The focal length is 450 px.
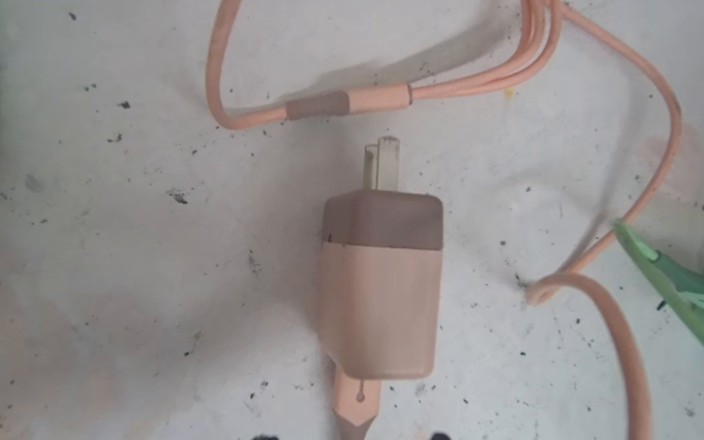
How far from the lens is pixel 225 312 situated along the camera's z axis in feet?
0.47

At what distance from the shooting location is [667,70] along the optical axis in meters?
0.20

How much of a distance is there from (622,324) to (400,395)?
3.77 inches

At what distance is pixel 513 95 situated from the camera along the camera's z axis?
17.5 centimetres

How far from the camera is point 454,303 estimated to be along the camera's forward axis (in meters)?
0.16

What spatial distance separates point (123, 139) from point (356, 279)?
0.272 feet

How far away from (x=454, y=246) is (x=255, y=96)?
0.281 feet

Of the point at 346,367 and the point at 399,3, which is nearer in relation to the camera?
the point at 346,367

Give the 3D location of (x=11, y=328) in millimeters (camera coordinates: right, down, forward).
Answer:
(-96, 28, 127)

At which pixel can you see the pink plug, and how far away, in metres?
[379, 295], 0.114 metres

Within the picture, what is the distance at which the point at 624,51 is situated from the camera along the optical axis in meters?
0.19

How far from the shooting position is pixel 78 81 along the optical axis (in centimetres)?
13.4

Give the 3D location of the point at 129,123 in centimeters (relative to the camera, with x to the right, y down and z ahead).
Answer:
(-6.9, -2.8, 13.7)

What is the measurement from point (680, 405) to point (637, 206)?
81 millimetres

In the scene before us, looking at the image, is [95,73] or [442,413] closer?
[95,73]

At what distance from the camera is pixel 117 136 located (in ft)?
0.45

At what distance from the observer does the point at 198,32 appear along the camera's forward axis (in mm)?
144
